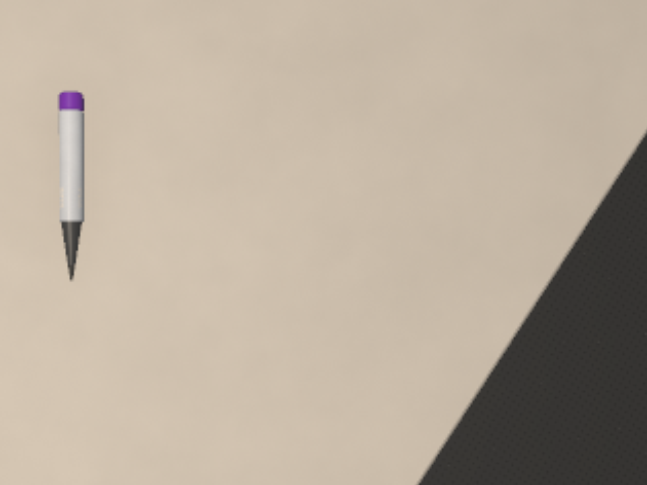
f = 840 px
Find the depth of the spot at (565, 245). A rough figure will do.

50 cm

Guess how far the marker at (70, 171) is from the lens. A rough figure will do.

44 cm

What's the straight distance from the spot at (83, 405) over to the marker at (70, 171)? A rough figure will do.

13 cm

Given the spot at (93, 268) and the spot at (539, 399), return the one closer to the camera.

the spot at (93, 268)

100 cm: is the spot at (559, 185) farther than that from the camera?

nope

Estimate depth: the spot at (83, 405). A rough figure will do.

45 cm

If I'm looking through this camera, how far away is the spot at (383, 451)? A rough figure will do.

48 cm

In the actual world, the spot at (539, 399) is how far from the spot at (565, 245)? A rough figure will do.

85 cm

